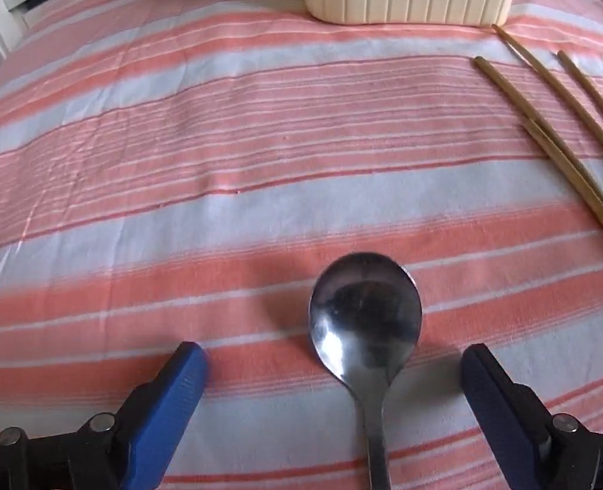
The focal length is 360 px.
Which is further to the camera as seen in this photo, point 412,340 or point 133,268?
point 133,268

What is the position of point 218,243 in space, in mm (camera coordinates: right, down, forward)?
(-32, -1, 139)

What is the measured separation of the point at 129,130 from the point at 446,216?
165 mm

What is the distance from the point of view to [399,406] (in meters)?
0.11

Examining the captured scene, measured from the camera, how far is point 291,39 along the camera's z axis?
0.21m

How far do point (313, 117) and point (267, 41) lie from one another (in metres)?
0.08

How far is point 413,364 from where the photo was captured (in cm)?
11.3

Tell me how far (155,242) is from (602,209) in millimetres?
203

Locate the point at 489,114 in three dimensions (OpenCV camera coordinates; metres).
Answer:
(0.098, -0.070, 0.164)

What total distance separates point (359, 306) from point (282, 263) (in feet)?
0.12

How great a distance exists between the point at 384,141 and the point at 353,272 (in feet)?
0.26

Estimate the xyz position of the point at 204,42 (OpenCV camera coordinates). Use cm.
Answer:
(-6.7, -13.4, 21.0)

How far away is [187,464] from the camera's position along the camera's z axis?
10.0 centimetres

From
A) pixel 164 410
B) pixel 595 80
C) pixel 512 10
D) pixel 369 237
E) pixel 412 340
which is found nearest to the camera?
pixel 164 410

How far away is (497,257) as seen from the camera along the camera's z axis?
128 millimetres

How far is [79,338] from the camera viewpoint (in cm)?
12.3

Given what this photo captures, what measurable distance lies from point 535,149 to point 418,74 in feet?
0.25

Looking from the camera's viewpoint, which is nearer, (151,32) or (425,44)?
(425,44)

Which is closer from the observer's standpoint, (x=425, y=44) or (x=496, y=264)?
(x=496, y=264)

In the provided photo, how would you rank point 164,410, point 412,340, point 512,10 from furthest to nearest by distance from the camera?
point 512,10 → point 412,340 → point 164,410

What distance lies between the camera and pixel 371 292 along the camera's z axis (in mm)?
108

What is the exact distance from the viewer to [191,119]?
6.86 inches

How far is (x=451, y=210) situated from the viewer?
0.458ft
